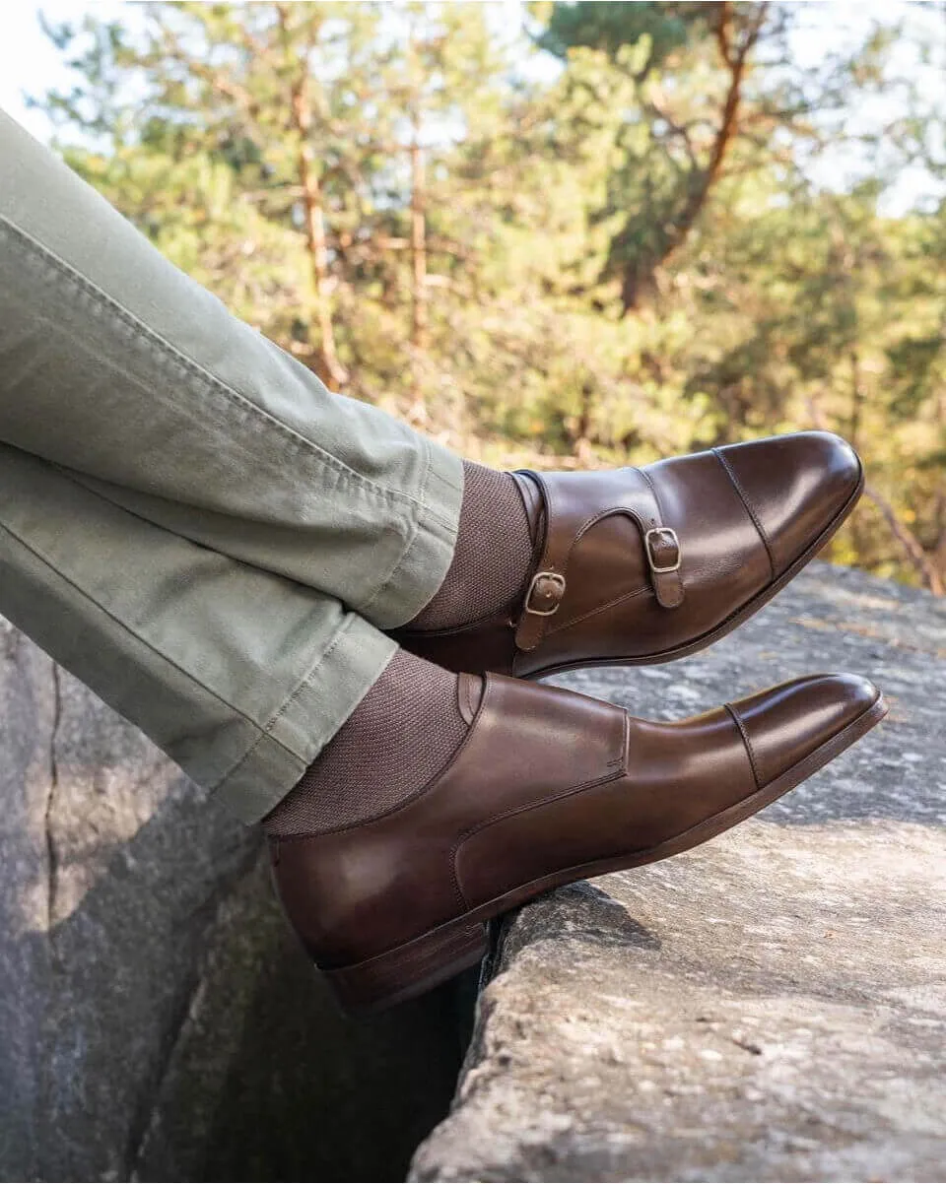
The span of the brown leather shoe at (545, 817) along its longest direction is 28 centimetres.
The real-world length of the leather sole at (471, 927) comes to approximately 28 centimetres.
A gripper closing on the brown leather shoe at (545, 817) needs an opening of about 10 centimetres.
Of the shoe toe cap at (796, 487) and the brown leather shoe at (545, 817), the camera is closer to the brown leather shoe.
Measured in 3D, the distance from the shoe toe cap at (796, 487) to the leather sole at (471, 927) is 30 centimetres.
